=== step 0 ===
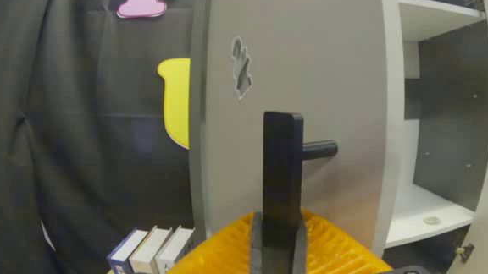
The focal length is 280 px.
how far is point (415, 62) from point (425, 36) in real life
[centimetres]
6.6 cm.
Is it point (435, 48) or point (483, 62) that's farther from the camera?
Point (435, 48).
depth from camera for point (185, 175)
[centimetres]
71.3 cm.
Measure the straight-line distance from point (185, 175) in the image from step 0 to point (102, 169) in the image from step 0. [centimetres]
25.1 cm.
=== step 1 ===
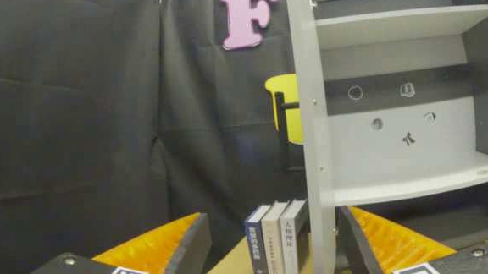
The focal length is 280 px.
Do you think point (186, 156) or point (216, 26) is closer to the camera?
Point (216, 26).
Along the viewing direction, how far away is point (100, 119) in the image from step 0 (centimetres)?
67.0 cm.
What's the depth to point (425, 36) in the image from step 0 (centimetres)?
36.5 cm.
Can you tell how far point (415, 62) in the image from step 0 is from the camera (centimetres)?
41.8 cm.
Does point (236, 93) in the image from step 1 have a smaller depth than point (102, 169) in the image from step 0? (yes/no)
No.
